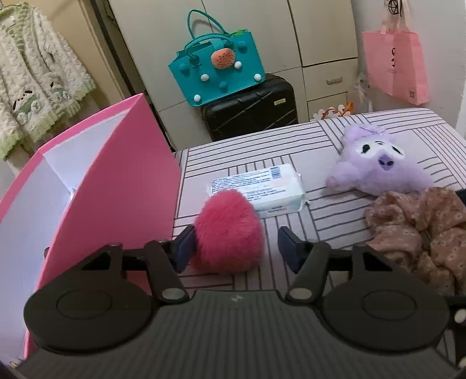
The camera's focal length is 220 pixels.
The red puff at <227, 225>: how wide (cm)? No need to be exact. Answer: 5 centimetres
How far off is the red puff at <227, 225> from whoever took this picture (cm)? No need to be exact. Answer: 14 centimetres
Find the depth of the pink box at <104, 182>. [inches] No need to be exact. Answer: 4 inches
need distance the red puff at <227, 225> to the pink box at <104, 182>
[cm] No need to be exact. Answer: 8 centimetres
